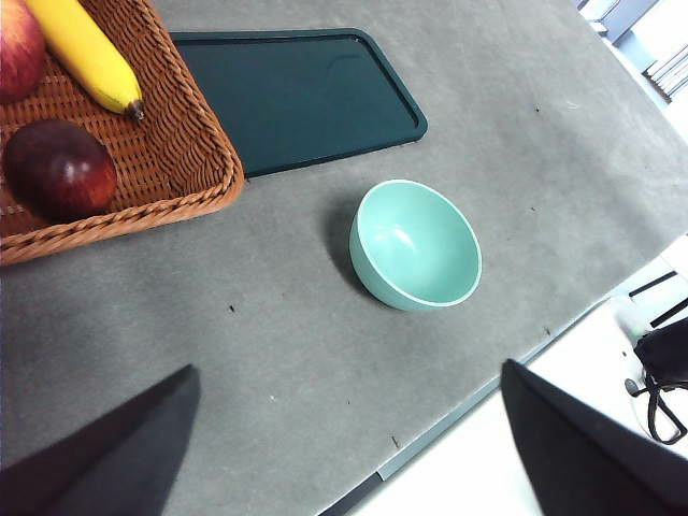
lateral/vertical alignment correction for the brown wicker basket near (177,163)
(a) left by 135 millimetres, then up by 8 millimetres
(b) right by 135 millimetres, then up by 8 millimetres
(a)
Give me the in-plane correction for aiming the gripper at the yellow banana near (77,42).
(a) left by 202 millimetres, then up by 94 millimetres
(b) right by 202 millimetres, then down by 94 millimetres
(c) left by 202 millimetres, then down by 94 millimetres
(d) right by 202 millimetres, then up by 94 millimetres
(a)
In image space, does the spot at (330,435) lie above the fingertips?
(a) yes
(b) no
(b)
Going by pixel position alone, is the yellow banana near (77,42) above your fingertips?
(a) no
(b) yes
(b)
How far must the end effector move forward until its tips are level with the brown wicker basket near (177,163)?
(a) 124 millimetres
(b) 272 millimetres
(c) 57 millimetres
(b)
